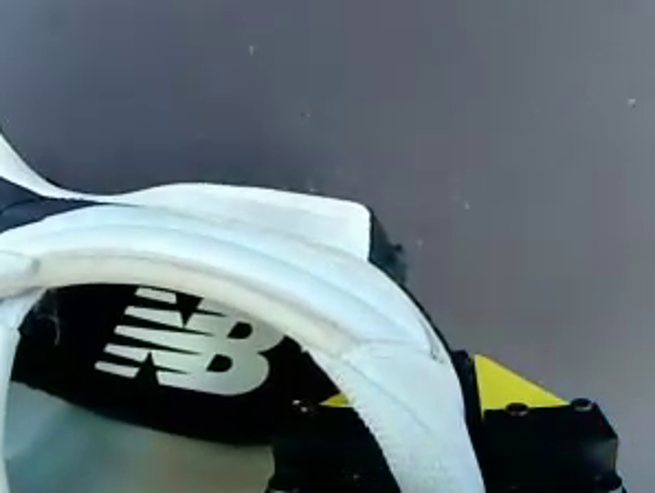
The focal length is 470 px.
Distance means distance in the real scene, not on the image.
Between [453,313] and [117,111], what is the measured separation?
0.637 ft

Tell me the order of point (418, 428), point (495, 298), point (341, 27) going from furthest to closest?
point (495, 298) → point (341, 27) → point (418, 428)

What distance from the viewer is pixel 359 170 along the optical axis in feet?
0.692

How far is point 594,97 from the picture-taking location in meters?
0.201

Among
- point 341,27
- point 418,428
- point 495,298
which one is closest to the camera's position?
point 418,428

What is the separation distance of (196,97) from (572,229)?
0.198 metres

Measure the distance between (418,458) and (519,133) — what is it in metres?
0.177

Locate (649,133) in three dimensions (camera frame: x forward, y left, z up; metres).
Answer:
(0.202, -0.173, 0.059)

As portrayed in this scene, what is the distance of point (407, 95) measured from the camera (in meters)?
0.204

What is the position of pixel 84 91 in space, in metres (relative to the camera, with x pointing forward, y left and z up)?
(0.208, 0.130, 0.072)

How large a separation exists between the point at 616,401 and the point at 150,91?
309 mm

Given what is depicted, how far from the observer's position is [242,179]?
0.700 ft

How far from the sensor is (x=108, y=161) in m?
0.214

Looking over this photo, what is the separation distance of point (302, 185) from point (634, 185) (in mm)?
174

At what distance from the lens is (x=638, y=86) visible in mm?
198

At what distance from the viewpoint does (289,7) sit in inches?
7.82

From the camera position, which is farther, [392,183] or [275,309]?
[392,183]

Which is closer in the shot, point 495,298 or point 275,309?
point 275,309

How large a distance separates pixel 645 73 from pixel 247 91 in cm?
21.1

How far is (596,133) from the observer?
8.02 inches

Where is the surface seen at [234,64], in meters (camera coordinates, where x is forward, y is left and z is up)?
(0.204, 0.047, 0.082)

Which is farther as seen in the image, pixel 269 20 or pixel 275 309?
pixel 269 20

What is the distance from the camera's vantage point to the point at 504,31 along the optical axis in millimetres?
197
